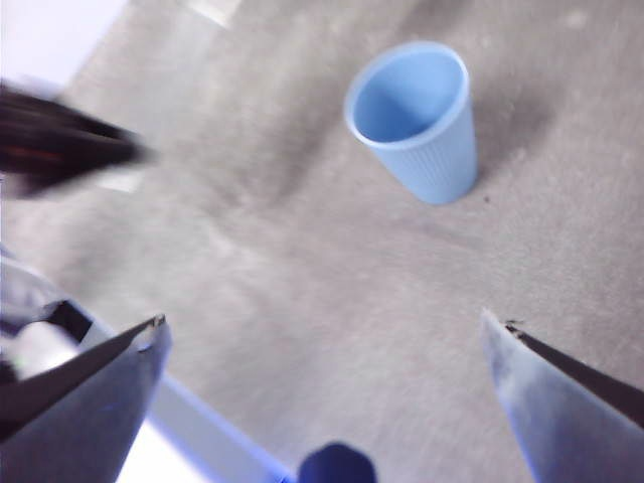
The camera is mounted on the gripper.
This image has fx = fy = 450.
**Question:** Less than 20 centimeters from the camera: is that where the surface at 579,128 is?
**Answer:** no

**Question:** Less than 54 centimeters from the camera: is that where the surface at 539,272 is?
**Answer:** yes

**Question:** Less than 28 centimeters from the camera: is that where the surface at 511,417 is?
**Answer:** yes

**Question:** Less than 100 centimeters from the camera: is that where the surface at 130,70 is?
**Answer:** yes

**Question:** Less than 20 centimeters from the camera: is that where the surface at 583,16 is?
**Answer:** no

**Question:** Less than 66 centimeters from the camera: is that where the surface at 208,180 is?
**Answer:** yes

